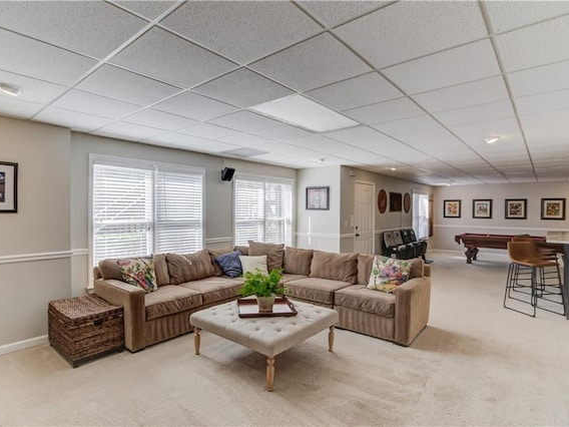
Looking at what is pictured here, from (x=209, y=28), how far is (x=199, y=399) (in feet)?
8.14

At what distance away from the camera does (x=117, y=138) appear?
4.28m

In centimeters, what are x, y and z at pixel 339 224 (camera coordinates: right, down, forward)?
(111, 21, 644)

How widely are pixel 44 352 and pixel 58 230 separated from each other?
4.18 ft

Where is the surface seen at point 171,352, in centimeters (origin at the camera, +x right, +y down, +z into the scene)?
(-113, 139, 321)

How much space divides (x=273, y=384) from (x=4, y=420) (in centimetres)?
186

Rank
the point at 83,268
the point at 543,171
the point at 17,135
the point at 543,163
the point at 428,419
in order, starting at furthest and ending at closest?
1. the point at 543,171
2. the point at 543,163
3. the point at 83,268
4. the point at 17,135
5. the point at 428,419

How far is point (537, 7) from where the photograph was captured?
1409 millimetres

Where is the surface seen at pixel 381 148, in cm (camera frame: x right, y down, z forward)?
(143, -95, 466)

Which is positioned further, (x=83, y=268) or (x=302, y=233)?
(x=302, y=233)

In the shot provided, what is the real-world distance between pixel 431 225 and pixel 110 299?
1057cm

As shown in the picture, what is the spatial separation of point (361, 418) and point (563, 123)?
3.48 metres

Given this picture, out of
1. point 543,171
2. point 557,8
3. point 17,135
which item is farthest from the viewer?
point 543,171

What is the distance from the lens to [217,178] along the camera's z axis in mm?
5551

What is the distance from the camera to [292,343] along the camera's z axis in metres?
2.66

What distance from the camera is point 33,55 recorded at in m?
1.97

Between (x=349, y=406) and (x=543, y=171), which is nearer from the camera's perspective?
(x=349, y=406)

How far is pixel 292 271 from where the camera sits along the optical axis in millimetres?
4936

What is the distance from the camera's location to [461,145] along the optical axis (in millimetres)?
4370

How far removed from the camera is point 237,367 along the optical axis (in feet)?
9.49

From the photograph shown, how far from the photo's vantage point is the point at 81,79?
233 centimetres

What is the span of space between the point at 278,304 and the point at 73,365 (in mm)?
1948

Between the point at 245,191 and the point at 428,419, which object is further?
the point at 245,191
